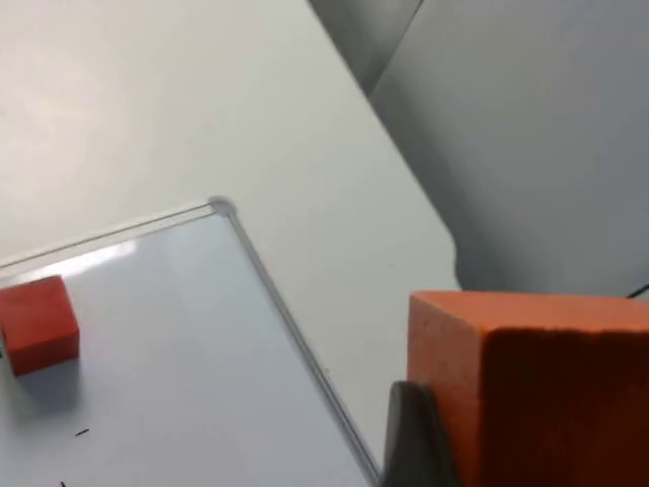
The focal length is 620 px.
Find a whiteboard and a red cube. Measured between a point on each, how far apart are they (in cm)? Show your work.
Whiteboard: at (195, 388), depth: about 53.1 cm
Red cube: at (39, 327), depth: about 45.7 cm
Difference in the image plane: about 11.6 cm
Depth difference = 53.1 - 45.7 = 7.4 cm
Distance = sqrt(difference in the image plane^2 + depth difference^2) = sqrt(11.6^2 + 7.4^2) = 13.8 cm
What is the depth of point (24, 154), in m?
0.585
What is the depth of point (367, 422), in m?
0.577
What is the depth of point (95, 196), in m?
0.591
